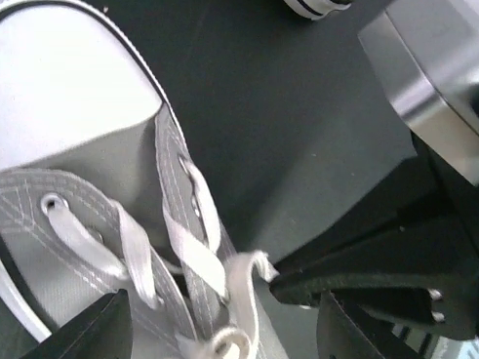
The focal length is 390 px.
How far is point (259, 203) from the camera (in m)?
0.22
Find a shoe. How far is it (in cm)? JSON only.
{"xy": [79, 199], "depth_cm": 12.5}
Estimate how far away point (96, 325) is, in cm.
7.4
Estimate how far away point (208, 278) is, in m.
0.13
